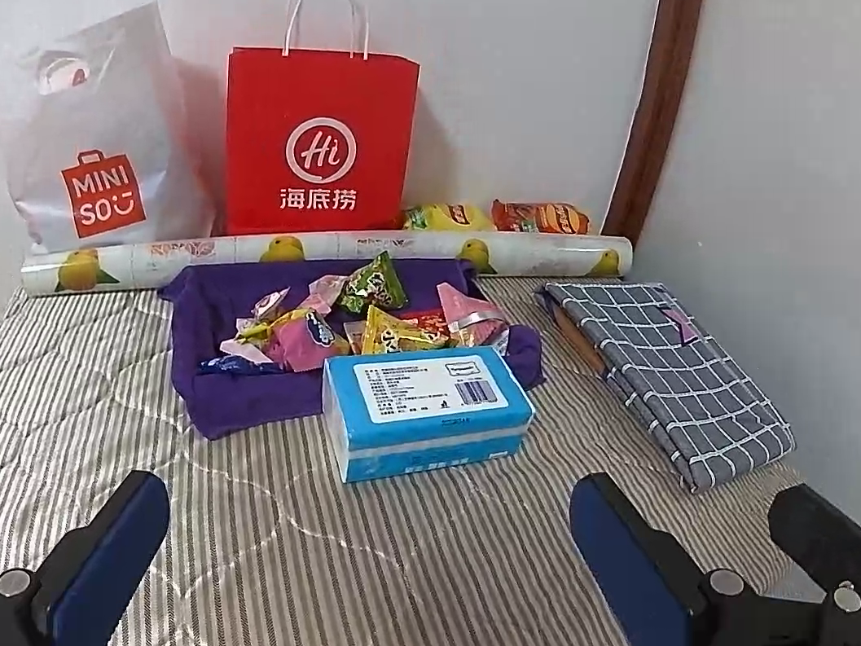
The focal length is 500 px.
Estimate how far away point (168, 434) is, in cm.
39.2
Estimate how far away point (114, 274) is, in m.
0.526
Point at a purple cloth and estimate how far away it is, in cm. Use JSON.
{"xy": [208, 396], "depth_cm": 39.1}
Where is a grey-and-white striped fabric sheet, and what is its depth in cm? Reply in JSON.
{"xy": [307, 631], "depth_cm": 27.5}
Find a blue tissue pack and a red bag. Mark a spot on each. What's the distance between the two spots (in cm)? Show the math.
Blue tissue pack: at (416, 410), depth: about 36.9 cm
Red bag: at (317, 138), depth: about 56.2 cm
Offset in the image plane: about 30.5 cm
Depth offset = 56.2 - 36.9 = 19.3 cm
Straight-line distance = sqrt(offset in the image plane^2 + depth offset^2) = sqrt(30.5^2 + 19.3^2) = 36.1 cm
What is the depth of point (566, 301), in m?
0.578
